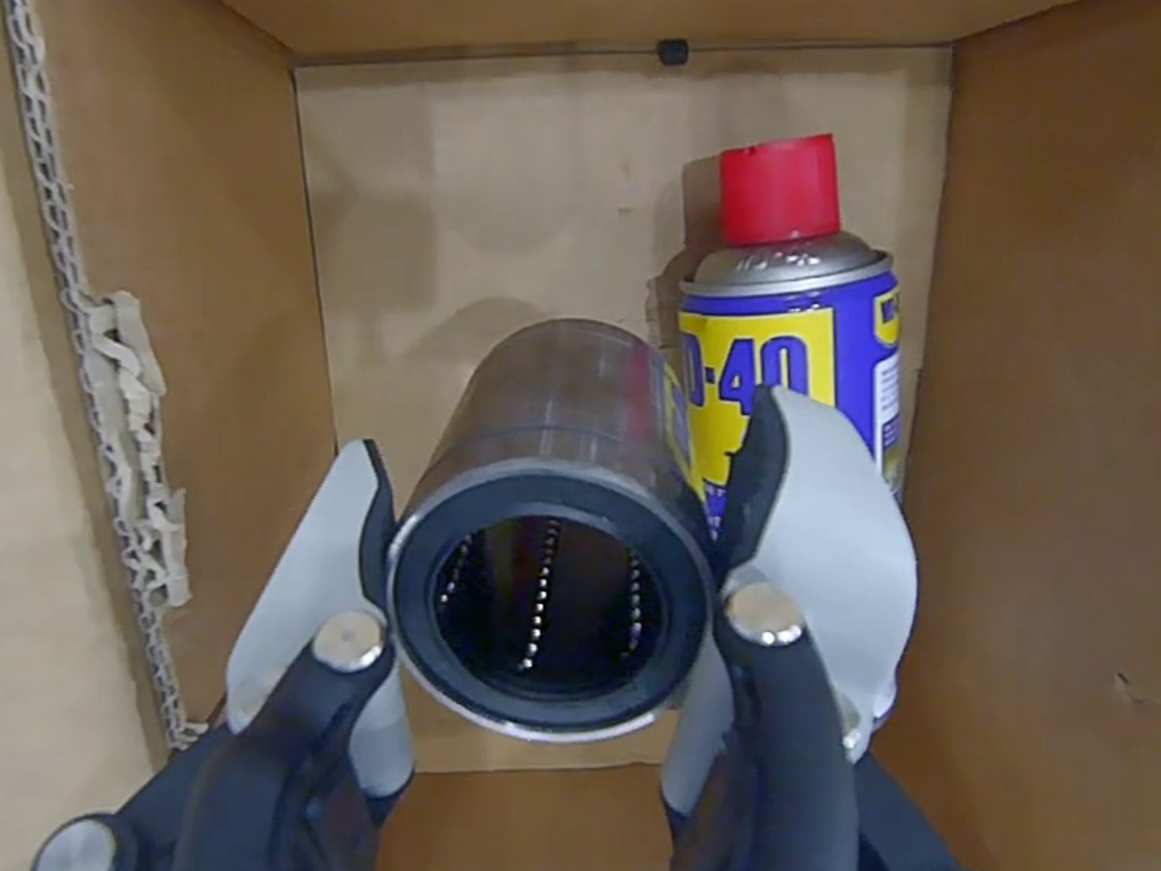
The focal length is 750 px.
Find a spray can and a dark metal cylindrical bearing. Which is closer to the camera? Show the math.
Spray can: at (798, 305), depth ≈ 20.2 cm
Dark metal cylindrical bearing: at (548, 573), depth ≈ 12.2 cm
Comparison: 12.2 < 20.2
Answer: dark metal cylindrical bearing
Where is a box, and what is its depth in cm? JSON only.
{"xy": [14, 202], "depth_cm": 10.2}
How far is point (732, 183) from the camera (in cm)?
21.3
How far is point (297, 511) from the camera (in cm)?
21.9
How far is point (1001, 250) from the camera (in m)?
0.227
